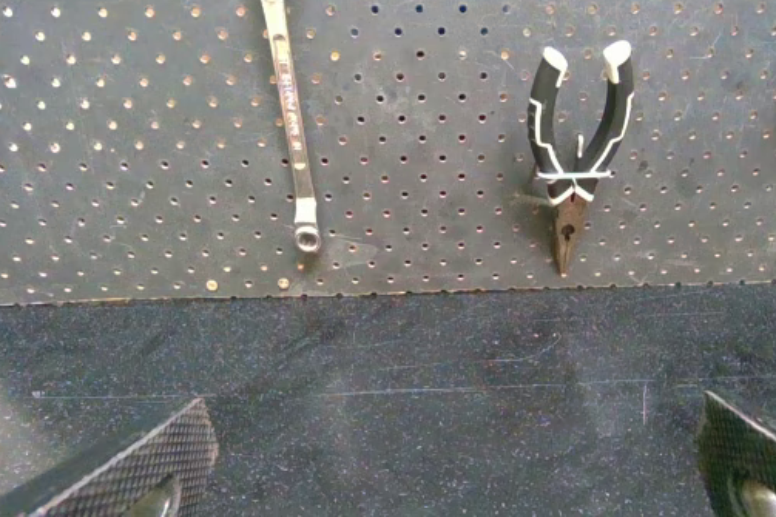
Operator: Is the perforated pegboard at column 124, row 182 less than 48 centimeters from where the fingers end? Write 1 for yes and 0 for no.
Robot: 1
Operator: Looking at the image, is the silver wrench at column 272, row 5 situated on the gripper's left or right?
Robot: Left
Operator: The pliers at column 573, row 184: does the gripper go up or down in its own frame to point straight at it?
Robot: Down
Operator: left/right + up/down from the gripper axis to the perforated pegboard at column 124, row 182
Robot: Left: 22.7 centimeters; down: 3.9 centimeters
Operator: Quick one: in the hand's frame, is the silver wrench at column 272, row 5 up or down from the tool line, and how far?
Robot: Up: 6.8 centimeters
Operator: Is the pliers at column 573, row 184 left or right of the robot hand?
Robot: Right
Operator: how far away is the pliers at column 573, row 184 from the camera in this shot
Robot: 31.0 centimeters
